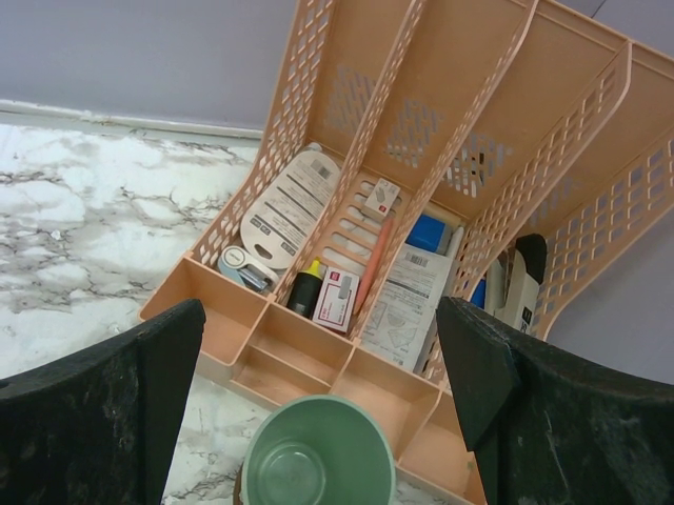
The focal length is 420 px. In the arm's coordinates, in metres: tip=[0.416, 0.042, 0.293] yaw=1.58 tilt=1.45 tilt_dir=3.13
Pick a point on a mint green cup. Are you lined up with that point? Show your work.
Mint green cup: pixel (319, 451)
Spot straight below the gripper: (268, 432)
Gap right in the picture ≈ 0.041 m
Gap up in the picture ≈ -0.020 m
Picture right, in the arm's axes = (cos(yaw), sin(yaw)) = (cos(1.58), sin(1.58)) = (-0.009, 1.000)
Picture up, in the arm's axes = (-sin(yaw), cos(yaw)) = (-1.000, -0.009)
Move = gap right × picture right + gap up × picture up = 0.041 × (-0.009, 1.000) + (-0.020) × (-1.000, -0.009) = (0.020, 0.041) m
Target = tip + move = (0.416, 0.042) + (0.020, 0.041) = (0.436, 0.083) m
Distance to move = √(0.020² + 0.041²) = 0.046 m
Lined up (within 0.02 m)? 0.046 ≥ 0.02, so no
